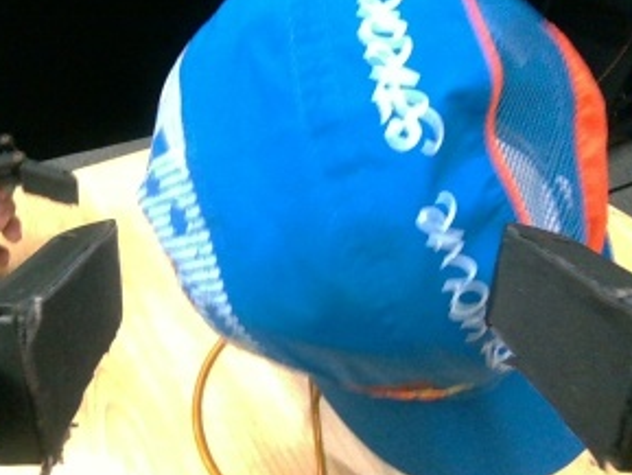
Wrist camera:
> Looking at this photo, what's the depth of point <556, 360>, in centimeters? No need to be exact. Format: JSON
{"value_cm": 9}
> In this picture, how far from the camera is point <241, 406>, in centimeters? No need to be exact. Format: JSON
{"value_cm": 31}
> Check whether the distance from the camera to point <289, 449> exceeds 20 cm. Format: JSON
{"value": true}
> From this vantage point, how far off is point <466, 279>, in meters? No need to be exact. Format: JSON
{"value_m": 0.14}
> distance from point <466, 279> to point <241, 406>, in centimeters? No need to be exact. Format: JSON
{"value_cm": 22}
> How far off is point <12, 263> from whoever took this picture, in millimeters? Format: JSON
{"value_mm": 381}
